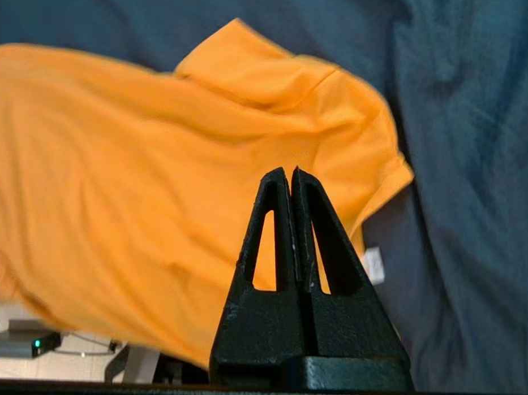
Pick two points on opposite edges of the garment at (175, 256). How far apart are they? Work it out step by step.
Actual size ≈ 28.9 cm
Edges: (160, 73), (184, 357)
Size in the image = sqrt((184 - 160)^2 + (357 - 73)^2) = 285 px
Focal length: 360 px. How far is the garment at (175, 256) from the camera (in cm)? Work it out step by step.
Depth = focal length * actual size / size in the image = 360 * 28.9 / 285 = 36.5 cm
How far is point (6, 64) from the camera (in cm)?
43.8
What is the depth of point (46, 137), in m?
0.42
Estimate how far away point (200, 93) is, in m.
0.34
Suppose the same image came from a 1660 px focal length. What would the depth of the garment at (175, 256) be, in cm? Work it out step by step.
Depth = focal length * actual size / size in the image = 1660 * 28.9 / 285 = 168.3 cm
